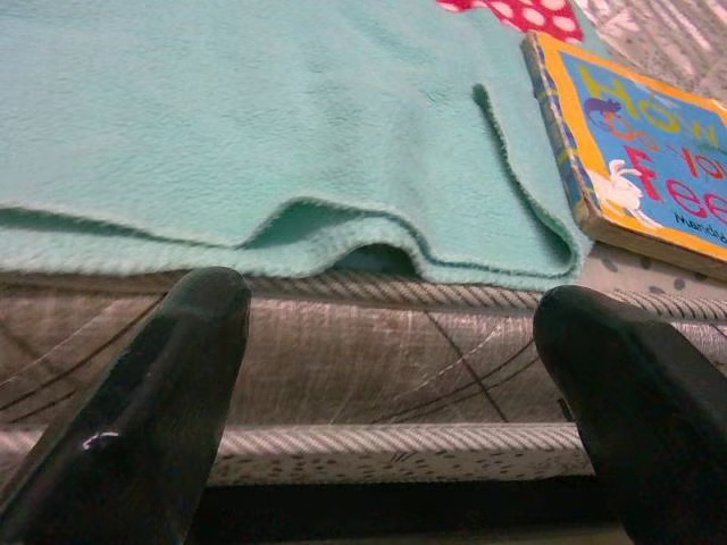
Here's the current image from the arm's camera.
<question>I want to know how far the surface at <368, 189> is from the camera. A rough figure will do.</question>
<answer>17 centimeters.</answer>
<question>Can you tell how far the surface at <470, 70> is from the camera? A rough figure will do.</question>
<answer>27 centimeters.</answer>
<question>How distant is the blanket located at <228, 125> from the surface at <324, 154>? A rough figure will do.</question>
<answer>4 centimeters.</answer>
<question>how much farther is the surface at <370, 343> compared to the surface at <67, 337>
A rough figure will do.</question>
<answer>3 centimeters.</answer>
<question>Guess how far the blanket located at <228, 125> is from the lens. A rough figure will do.</question>
<answer>18 centimeters.</answer>
